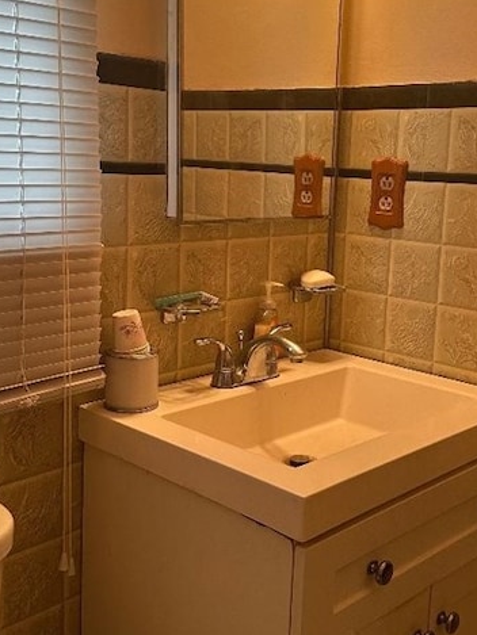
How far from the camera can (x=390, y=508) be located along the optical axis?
1193mm

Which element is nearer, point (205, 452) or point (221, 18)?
point (205, 452)

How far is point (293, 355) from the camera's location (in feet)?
4.92

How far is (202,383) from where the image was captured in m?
1.55

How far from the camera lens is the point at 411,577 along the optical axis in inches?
49.3

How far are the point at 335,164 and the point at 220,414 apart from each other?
0.63m

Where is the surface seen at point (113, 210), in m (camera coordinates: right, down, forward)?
(-0.22, -0.19, 1.38)

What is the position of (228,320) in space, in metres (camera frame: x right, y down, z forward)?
(-0.02, 0.00, 1.61)

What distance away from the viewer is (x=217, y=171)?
152 centimetres

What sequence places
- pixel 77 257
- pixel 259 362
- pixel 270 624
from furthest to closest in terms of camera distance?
pixel 259 362, pixel 77 257, pixel 270 624

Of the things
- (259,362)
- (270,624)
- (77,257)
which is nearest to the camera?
(270,624)

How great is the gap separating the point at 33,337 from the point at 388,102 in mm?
866

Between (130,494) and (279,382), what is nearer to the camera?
(130,494)

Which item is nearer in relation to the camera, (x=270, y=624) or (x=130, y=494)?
(x=270, y=624)

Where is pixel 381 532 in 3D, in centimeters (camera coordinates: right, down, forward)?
(21, 32, 118)

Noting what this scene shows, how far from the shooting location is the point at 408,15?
5.16 ft

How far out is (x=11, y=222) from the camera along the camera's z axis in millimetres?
1245

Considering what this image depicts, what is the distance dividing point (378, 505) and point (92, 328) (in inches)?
21.8

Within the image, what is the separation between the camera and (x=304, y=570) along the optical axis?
1.07 m

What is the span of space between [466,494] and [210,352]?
563mm

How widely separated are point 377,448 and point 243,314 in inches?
19.9

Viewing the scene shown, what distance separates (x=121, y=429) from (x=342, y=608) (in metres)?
0.45

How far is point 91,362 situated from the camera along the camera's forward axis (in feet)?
4.51
